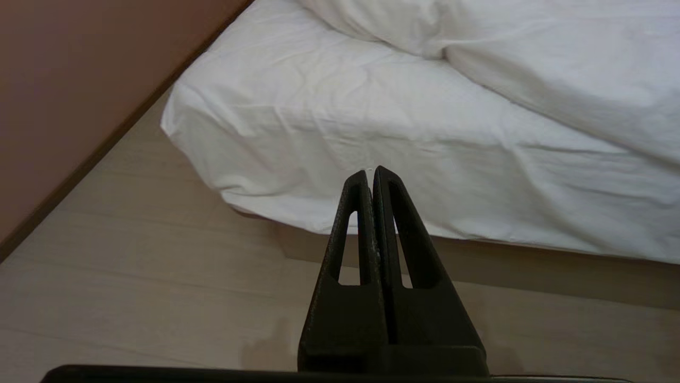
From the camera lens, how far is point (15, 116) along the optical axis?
1.065 metres

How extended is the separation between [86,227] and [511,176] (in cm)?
127.2

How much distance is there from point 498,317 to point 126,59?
1690mm

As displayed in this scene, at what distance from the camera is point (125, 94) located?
1472mm

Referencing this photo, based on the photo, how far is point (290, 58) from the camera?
67.8cm

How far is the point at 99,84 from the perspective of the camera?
1.340 meters

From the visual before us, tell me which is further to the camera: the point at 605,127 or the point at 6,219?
the point at 6,219

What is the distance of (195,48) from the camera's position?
192.0 centimetres

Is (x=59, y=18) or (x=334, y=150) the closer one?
(x=334, y=150)

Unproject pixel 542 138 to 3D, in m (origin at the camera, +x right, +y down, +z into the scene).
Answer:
(0.319, -0.092, 0.553)

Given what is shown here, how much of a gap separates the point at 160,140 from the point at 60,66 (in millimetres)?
391

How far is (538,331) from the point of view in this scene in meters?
0.869

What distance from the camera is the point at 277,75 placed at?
2.119ft

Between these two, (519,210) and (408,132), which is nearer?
(408,132)

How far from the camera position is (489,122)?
56.4 centimetres

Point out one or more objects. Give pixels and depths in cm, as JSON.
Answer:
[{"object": "duvet", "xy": [531, 58], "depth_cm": 52.7}, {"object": "bed", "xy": [407, 146], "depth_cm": 59.6}, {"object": "pale wood floor", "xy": [132, 286], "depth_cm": 99.7}, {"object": "brown wall", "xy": [69, 68], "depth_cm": 122.1}, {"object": "sheet", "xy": [297, 132], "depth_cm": 62.8}]

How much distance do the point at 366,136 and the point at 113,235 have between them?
0.965m

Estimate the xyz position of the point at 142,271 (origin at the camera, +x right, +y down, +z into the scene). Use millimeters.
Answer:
(-598, 225, 1030)
